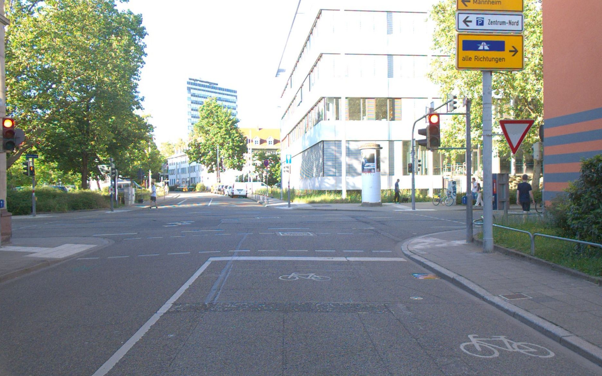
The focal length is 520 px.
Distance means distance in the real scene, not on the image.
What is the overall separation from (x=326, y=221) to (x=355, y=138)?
26576 millimetres

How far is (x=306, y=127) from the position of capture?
59368 mm

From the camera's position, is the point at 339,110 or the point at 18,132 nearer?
the point at 18,132

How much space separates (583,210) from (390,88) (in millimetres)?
39614

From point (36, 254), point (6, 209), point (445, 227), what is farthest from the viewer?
point (445, 227)

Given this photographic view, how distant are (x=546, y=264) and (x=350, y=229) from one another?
361 inches

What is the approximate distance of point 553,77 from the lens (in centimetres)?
1672

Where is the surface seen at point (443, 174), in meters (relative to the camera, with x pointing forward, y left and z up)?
(48.54, -13.34, 1.19)

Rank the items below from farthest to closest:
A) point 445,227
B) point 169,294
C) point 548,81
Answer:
point 445,227, point 548,81, point 169,294

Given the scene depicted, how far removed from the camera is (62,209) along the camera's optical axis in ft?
112

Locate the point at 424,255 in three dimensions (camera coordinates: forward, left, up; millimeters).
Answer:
(11486, -2726, -1426)

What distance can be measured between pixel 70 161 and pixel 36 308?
144 ft

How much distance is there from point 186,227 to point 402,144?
3178cm

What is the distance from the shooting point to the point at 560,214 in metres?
11.3

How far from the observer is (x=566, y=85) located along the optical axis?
52.6ft

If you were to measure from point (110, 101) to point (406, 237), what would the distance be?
25503 millimetres

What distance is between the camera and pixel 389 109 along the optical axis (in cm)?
4975

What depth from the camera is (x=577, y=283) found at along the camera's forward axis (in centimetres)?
778

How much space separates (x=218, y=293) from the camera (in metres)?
7.62

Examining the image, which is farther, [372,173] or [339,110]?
[339,110]

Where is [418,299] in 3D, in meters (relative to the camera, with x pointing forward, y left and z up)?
(7.35, -1.67, -1.50)

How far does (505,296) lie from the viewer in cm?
738

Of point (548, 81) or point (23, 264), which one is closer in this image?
point (23, 264)
